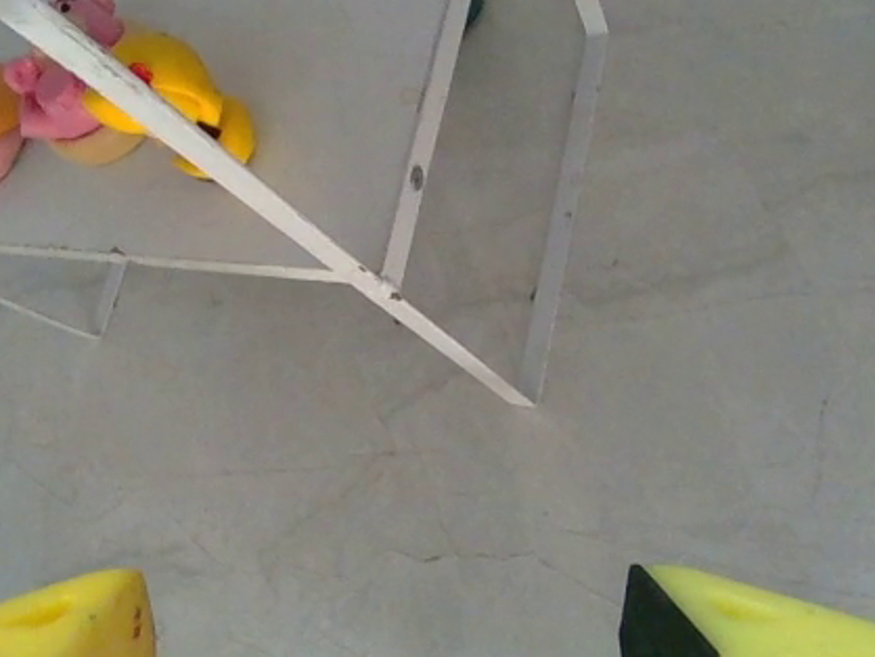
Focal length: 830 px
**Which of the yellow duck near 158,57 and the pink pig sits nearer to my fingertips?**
The yellow duck is the closer one.

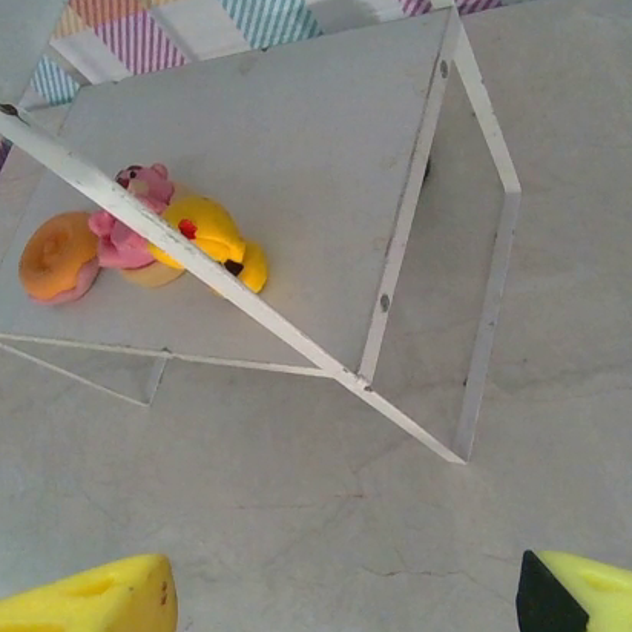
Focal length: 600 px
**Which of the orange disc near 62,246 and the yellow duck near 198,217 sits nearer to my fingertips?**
The yellow duck is the closer one.

